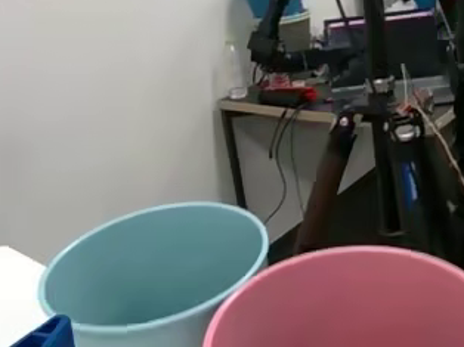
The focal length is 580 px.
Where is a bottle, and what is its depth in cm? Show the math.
Location: (234, 84)
Opposite edges: (224, 44), (237, 97)
Size in pixels = √((237 - 224)² + (97 - 44)²) = 55 px
Physical size ≈ 18.9 cm
Depth = focal length · physical size / size in pixels = 580 · 18.9 / 55 = 199.3 cm
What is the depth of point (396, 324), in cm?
39.2
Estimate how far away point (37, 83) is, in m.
1.548
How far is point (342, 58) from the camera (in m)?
1.194
